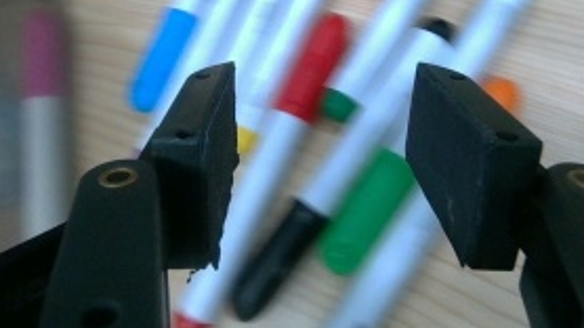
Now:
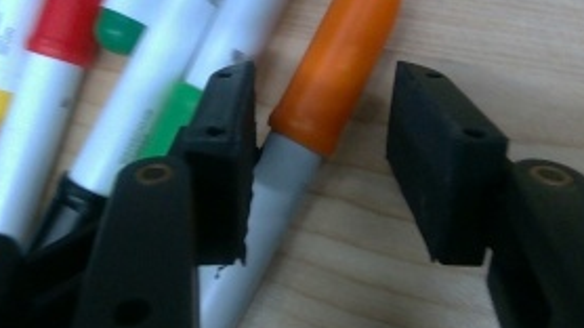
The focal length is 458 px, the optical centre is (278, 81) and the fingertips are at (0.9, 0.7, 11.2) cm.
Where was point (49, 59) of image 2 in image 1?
[290, 117]
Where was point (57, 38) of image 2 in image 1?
[298, 103]
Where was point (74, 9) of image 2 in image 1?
[310, 85]
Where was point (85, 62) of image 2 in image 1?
[312, 123]
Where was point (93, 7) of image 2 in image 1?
[321, 86]
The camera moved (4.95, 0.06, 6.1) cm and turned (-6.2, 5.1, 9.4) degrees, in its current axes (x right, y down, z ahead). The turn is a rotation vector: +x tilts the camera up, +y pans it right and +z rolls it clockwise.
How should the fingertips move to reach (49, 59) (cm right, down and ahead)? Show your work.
Match in image 1: (290, 117)
Lens distortion: small
Without the rotation = (290, 117) rotated by (6.2, -5.1, -9.4) degrees = (251, 68)
Disparity in x = 251 - 49 = 202 px
Pixels from centre = 251 - 278 = -27 px
Depth = (focal length * move right - pixels from centre * move ahead) / disparity = (458 * 4.95 - (-27) * 6.1) / 202 = (2267.1 - (-164.7)) / 202 = 2431.8 / 202 = 12.0 cm
Right of the camera = (x - centre x) * depth / focal length = (49 - 278) * 12.0 / 458 = -6.0 cm
Down from the camera = (y - centre y) * depth / focal length = (59 - 81) * 12.0 / 458 = -0.6 cm
Offset = (right, down, depth) - fingertips = (-6.0, -0.6, 12.0) - (0.9, 0.7, 11.2) = (-6.9, -1.3, 0.8) cm
Between the fingers? no
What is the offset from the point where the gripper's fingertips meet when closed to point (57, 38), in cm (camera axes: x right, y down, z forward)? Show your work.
Match in image 1: (298, 103)
Lens distortion: small
Without the rotation = (298, 103) rotated by (6.2, -5.1, -9.4) degrees = (257, 53)
Disparity in x = 257 - 57 = 200 px
Pixels from centre = 257 - 278 = -21 px
Depth = (focal length * move right - pixels from centre * move ahead) / disparity = (458 * 4.95 - (-21) * 6.1) / 200 = (2267.1 - (-128.1)) / 200 = 2395.2 / 200 = 12.0 cm
Right of the camera = (x - centre x) * depth / focal length = (57 - 278) * 12.0 / 458 = -5.8 cm
Down from the camera = (y - centre y) * depth / focal length = (38 - 81) * 12.0 / 458 = -1.1 cm
Offset = (right, down, depth) - fingertips = (-5.8, -1.1, 12.0) - (0.9, 0.7, 11.2) = (-6.7, -1.8, 0.8) cm
Between the fingers? no
